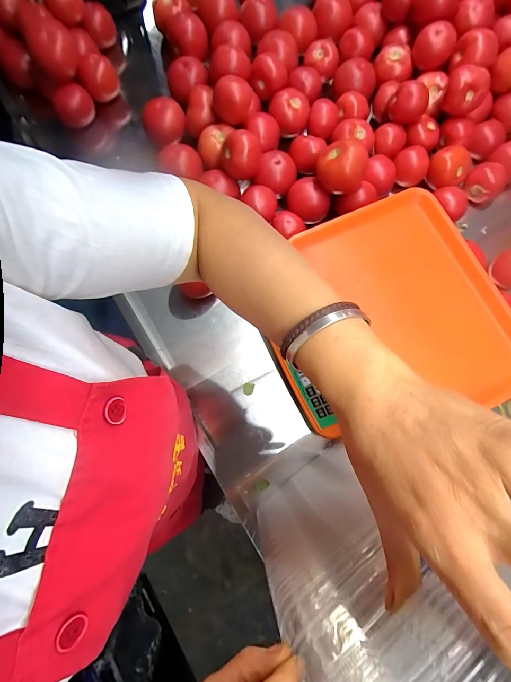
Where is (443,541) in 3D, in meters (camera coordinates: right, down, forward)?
(0.080, 0.085, 0.135)

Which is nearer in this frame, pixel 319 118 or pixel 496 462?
pixel 496 462

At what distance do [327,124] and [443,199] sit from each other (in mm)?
230

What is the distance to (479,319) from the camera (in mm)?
410

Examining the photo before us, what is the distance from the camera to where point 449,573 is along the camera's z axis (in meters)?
0.13

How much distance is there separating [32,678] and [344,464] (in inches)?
11.62

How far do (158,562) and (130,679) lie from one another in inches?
11.96

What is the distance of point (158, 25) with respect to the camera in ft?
1.94

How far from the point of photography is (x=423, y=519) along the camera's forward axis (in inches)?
5.60

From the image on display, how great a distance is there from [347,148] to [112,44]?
1.767 ft

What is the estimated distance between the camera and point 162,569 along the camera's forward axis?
1037 millimetres

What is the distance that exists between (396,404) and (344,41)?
28.46 inches

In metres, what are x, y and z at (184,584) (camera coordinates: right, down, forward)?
(-0.227, 0.780, 1.024)

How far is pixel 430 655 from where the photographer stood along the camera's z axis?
167 mm

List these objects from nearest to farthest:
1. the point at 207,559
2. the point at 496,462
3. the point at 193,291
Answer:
the point at 496,462 → the point at 193,291 → the point at 207,559

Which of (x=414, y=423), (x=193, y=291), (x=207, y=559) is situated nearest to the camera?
(x=414, y=423)

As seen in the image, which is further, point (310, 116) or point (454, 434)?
point (310, 116)

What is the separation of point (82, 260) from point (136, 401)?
0.11 metres

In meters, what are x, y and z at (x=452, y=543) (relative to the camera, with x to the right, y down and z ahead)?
(0.082, 0.084, 0.133)

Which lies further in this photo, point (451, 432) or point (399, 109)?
point (399, 109)

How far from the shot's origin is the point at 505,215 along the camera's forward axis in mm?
672

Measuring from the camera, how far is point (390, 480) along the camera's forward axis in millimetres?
158

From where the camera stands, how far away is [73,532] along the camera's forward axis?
0.664 feet
